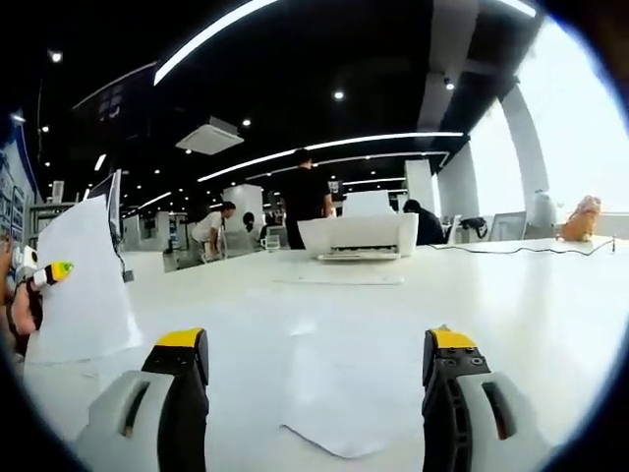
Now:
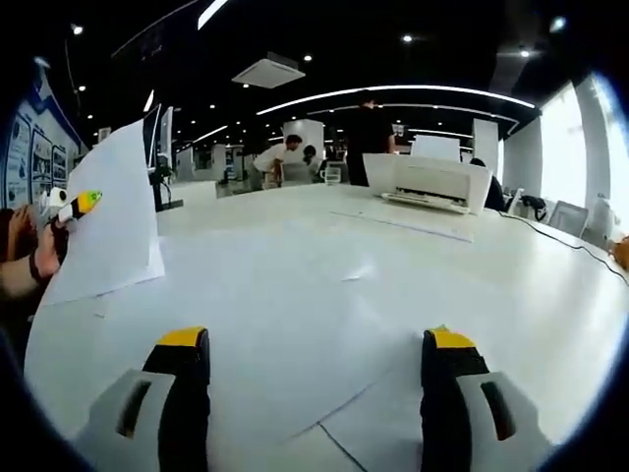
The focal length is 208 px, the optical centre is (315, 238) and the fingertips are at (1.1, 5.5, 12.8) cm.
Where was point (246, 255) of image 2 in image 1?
[208, 324]
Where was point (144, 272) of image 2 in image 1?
[124, 340]
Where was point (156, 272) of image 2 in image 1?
[134, 341]
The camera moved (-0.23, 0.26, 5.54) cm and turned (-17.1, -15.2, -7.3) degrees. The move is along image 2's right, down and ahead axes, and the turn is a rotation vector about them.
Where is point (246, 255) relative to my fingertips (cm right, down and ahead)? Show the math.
In image 1: (208, 324)
Lens distortion: too large to triangulate
Depth by eye ≈ 23.3 cm
Right of the camera ≈ -8.1 cm
Down from the camera ≈ 1.9 cm
Offset = (right, down, depth) - fingertips = (-8.1, 1.9, 23.3) - (1.1, 5.5, 12.8) = (-9.2, -3.6, 10.5) cm
Would the fingertips close on that exact spot? no
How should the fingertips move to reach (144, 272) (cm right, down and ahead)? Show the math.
In image 1: (124, 340)
Lens distortion: too large to triangulate
Depth by eye ≈ 16.1 cm
Right of the camera ≈ -17.8 cm
Down from the camera ≈ 3.6 cm
Offset = (right, down, depth) - fingertips = (-17.8, 3.6, 16.1) - (1.1, 5.5, 12.8) = (-18.9, -1.9, 3.3) cm
Would the fingertips close on that exact spot? no
